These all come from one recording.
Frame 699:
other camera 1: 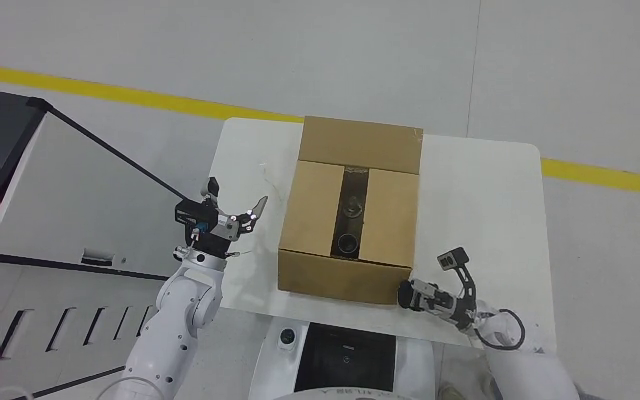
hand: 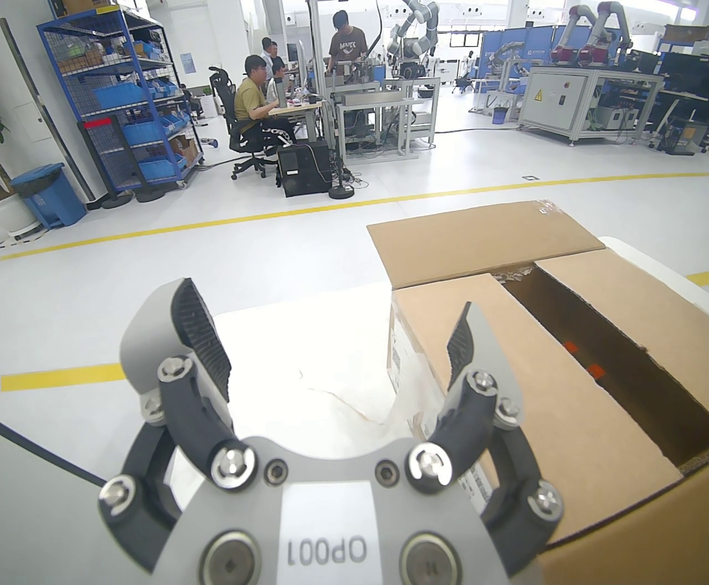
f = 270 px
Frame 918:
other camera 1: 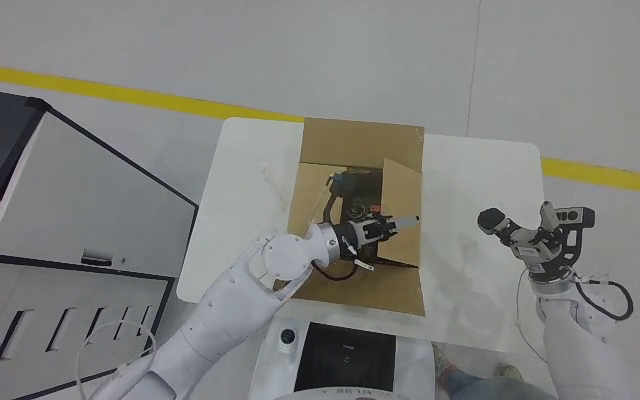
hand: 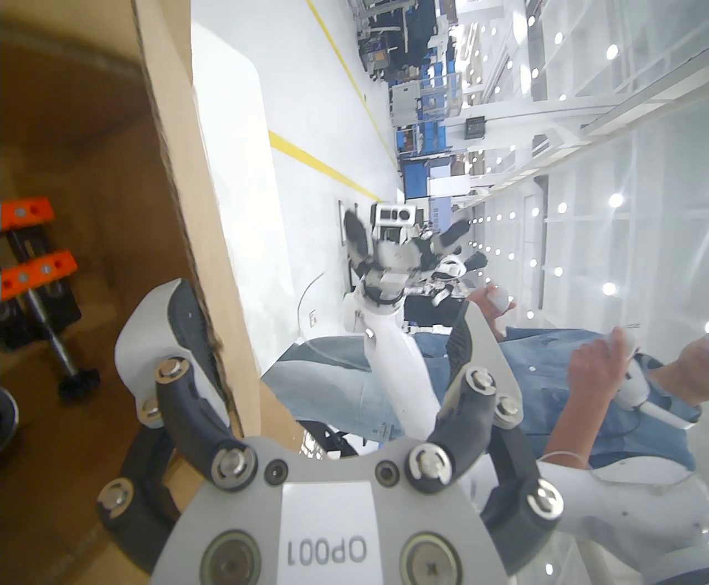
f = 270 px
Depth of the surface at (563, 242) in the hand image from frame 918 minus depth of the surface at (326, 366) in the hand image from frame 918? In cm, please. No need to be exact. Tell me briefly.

Roughly 587 cm farther from the camera.

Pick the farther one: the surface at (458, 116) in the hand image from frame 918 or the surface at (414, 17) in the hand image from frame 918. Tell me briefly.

Probably the surface at (458, 116) in the hand image from frame 918.

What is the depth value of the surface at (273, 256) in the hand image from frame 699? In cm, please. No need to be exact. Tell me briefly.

Around 183 cm.

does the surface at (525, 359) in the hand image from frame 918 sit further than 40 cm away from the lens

yes

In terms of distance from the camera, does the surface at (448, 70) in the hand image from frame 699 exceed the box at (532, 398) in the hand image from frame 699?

yes

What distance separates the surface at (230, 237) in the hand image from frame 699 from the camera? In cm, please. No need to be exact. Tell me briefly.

Around 209 cm.

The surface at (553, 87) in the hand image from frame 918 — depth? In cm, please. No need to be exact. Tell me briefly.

Depth: 594 cm.

